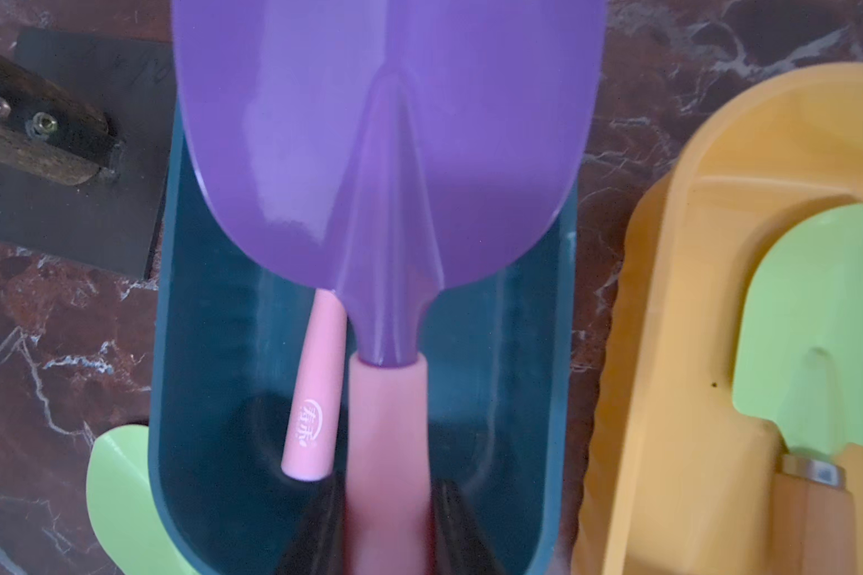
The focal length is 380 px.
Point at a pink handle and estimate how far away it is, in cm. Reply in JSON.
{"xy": [388, 475], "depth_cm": 7.6}
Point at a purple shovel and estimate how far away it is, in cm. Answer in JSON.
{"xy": [388, 76], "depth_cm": 7.3}
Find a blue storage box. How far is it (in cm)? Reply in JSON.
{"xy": [232, 312], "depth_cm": 19.9}
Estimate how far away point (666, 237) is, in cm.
12.7
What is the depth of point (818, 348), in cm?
16.5
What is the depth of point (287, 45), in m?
0.074
